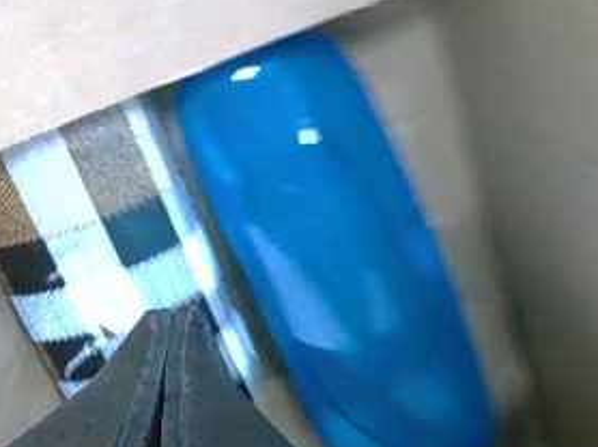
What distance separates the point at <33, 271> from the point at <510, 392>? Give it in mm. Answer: 181 millimeters
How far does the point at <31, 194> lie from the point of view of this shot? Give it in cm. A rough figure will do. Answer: 23 centimeters
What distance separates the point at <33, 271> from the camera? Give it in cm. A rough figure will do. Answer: 23 centimeters
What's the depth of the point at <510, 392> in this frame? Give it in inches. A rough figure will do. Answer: 13 inches
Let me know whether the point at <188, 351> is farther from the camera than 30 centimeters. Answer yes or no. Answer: No
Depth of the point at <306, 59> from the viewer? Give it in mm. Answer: 233 millimeters
